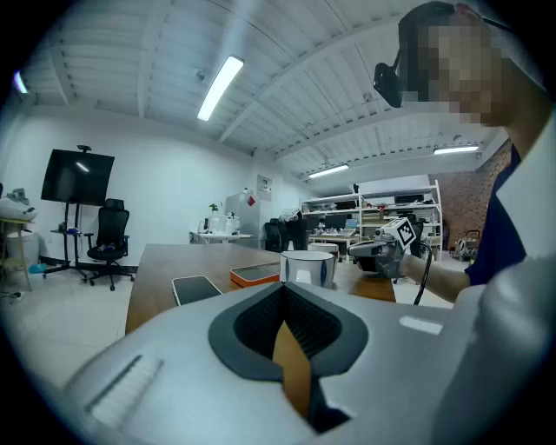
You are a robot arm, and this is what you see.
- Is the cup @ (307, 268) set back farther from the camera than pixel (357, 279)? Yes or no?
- no
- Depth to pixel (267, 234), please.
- approximately 3.07 m
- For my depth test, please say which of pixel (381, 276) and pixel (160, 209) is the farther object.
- pixel (160, 209)
